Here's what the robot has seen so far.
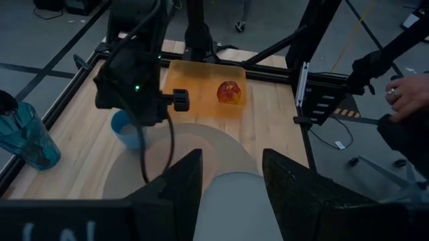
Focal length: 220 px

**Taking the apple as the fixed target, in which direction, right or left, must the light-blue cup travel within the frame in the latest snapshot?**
right

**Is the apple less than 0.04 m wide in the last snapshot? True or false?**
False

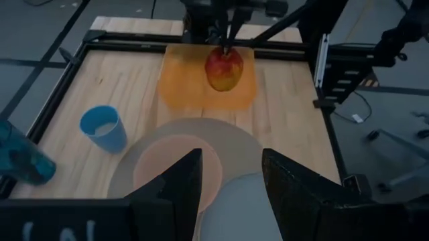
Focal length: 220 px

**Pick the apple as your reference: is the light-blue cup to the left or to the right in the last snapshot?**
left

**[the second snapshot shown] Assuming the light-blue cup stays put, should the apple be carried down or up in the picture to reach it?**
down

